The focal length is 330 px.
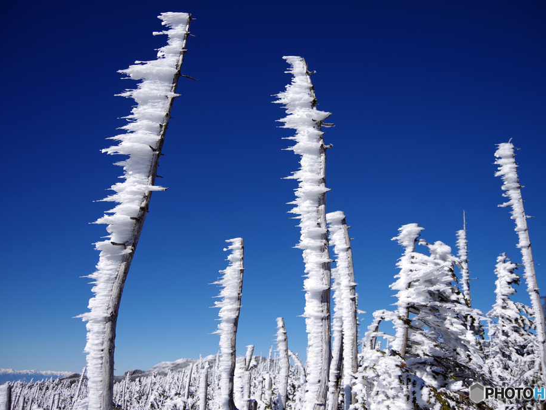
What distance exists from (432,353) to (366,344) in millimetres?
2176

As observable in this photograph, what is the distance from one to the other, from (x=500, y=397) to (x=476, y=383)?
4142 millimetres

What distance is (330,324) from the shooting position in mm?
6612

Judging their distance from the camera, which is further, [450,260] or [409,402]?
[450,260]

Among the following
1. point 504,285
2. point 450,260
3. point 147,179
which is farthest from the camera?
point 504,285

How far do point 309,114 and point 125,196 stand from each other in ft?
14.9

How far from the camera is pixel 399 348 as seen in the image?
1141cm

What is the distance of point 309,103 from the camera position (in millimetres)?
8142

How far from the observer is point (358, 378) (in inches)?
306

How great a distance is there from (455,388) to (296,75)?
10.3 metres

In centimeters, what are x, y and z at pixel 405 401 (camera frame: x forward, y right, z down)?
(708, 284, 421)

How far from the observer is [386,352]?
322 inches

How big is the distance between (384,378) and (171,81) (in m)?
7.89

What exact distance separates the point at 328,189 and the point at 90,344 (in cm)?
526

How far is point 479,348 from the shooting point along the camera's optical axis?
13.5 m

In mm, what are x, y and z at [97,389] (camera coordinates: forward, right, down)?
(4842, -2614, 2751)

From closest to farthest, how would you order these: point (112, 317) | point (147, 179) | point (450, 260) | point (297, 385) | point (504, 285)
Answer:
point (112, 317) → point (147, 179) → point (450, 260) → point (504, 285) → point (297, 385)

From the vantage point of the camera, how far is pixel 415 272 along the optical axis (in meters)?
11.4

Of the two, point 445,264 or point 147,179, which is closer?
point 147,179

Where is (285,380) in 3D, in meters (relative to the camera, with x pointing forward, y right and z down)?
(19.33, 0.74, 10.34)

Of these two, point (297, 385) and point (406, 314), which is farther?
point (297, 385)

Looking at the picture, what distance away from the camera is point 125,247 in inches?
218

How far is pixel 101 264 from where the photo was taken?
5.37 m
